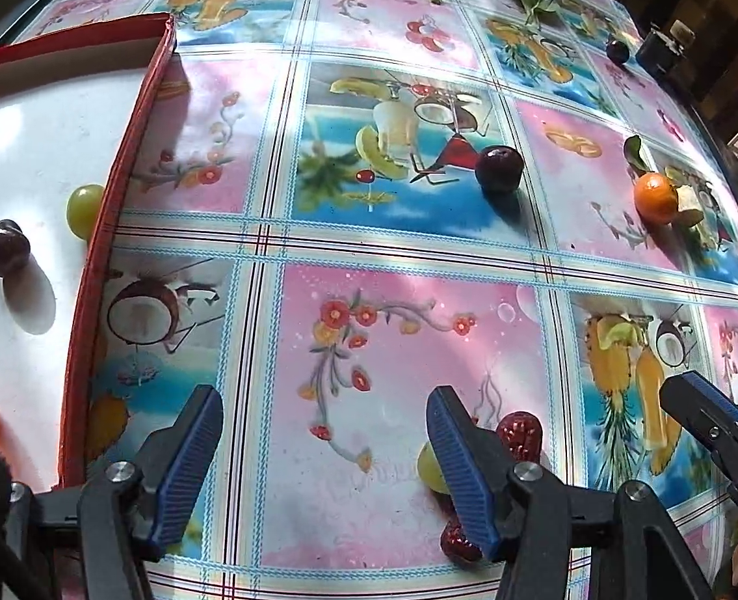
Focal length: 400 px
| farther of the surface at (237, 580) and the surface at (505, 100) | the surface at (505, 100) |
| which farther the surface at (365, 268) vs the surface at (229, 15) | the surface at (229, 15) |
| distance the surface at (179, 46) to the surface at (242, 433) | 26.0 cm |
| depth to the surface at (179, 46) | 22.1 cm |
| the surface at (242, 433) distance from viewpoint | 14.2 cm |
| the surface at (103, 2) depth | 24.1 cm |
